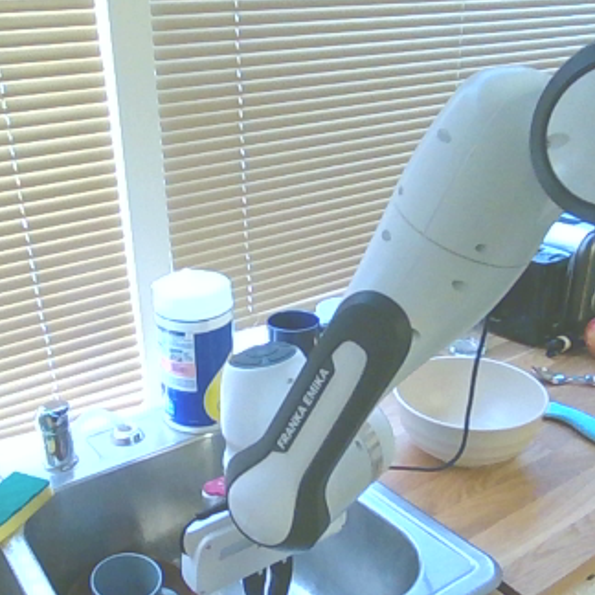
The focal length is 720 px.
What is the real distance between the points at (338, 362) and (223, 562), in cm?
32.3
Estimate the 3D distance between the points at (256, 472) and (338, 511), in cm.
8.5
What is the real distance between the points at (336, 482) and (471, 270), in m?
0.216
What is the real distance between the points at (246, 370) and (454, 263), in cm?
24.9
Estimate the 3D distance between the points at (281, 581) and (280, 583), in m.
0.003
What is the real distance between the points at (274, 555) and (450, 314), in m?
0.395
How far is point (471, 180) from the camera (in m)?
0.462
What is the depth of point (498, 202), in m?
0.462
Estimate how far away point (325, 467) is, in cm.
55.9
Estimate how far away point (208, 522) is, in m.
0.744
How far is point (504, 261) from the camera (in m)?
0.500
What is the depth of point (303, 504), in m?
0.576
